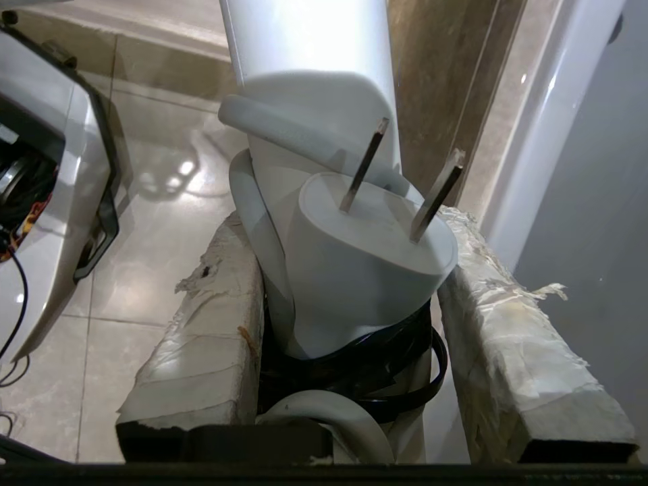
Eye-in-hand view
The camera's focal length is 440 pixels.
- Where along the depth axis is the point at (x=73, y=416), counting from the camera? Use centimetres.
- Approximately 117.9 centimetres.
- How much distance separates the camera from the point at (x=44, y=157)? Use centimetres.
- Approximately 79.0 centimetres.
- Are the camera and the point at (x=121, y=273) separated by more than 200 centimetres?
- No.
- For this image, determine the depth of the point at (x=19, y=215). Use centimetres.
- Approximately 84.2 centimetres.
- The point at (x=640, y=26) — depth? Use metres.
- Approximately 0.540 metres.
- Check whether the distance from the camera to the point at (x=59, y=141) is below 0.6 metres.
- No.
